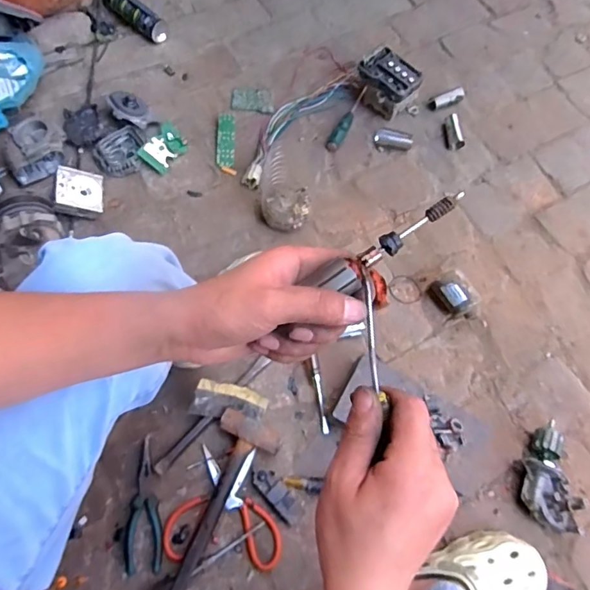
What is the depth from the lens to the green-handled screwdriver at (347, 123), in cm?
104.7
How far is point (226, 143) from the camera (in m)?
1.024
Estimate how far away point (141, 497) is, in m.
0.742
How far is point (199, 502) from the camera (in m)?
0.745
